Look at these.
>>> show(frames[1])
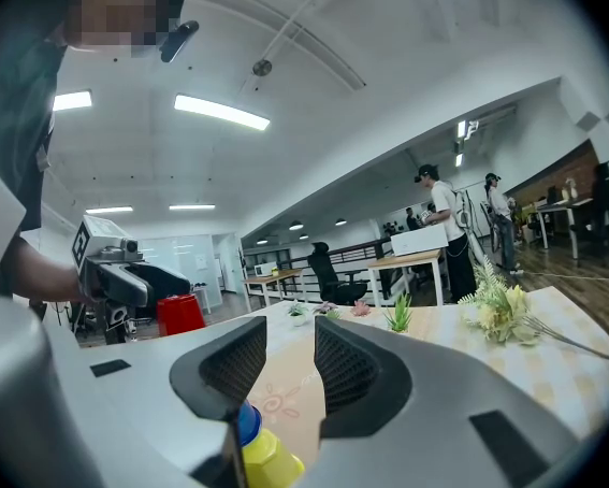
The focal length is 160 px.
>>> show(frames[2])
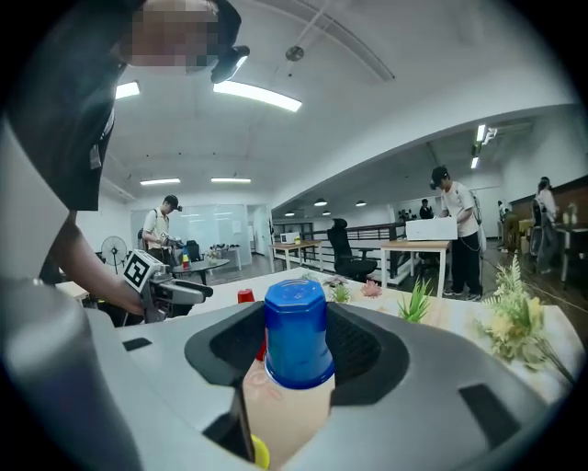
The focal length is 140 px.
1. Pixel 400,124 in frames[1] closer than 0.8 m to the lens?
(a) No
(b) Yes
a
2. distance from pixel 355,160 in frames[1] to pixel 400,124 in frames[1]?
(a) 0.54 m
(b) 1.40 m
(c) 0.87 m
c
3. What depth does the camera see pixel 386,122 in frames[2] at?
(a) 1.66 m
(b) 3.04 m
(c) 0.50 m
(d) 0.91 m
a
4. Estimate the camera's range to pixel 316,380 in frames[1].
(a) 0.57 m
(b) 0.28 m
b
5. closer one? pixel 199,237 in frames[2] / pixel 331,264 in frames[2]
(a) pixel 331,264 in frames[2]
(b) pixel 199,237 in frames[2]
a
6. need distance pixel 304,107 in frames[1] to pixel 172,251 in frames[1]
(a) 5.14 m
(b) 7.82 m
a
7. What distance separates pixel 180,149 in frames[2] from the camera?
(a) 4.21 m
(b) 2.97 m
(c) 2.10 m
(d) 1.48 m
b
